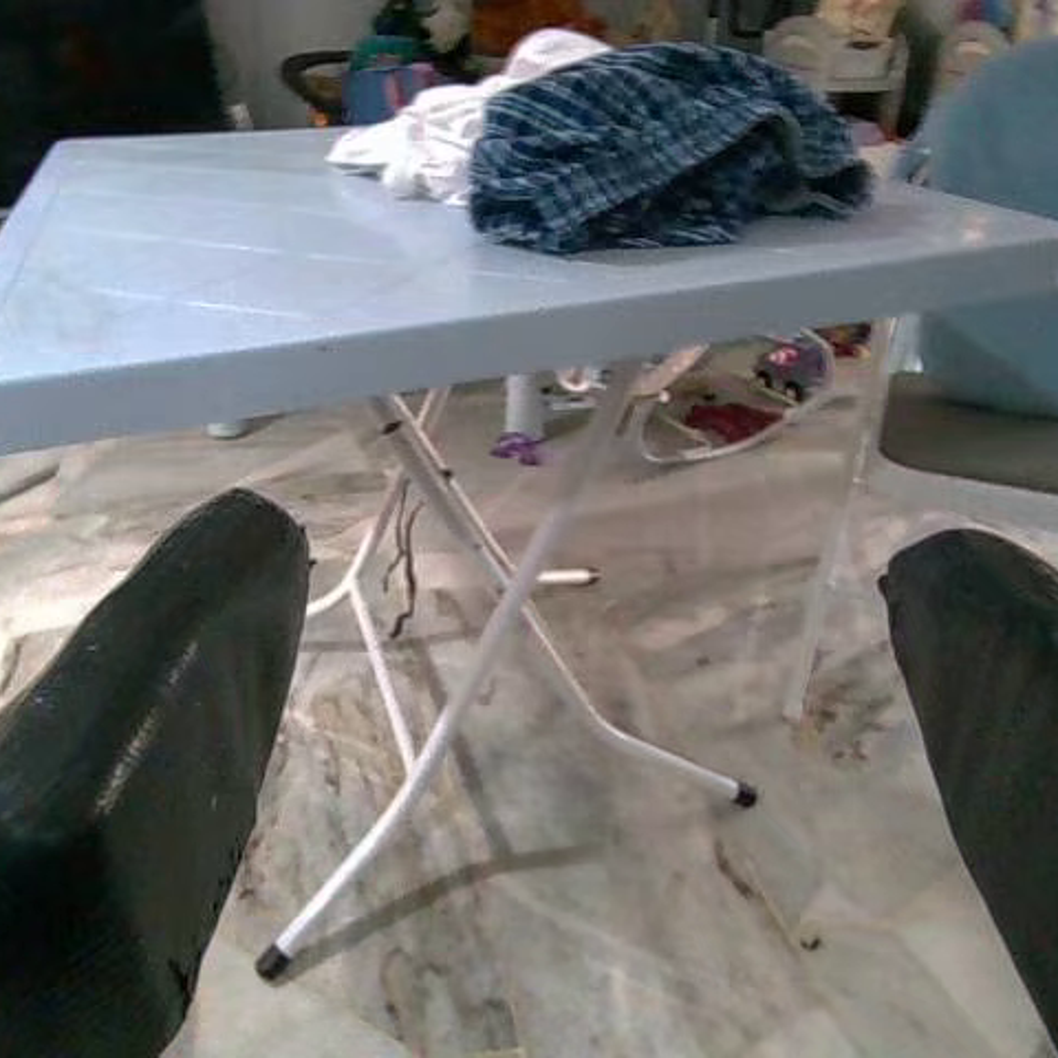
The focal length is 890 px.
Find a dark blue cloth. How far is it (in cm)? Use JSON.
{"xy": [657, 144], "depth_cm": 59.8}
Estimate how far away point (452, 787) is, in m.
1.14
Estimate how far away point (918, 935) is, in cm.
98.2
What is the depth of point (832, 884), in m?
1.03
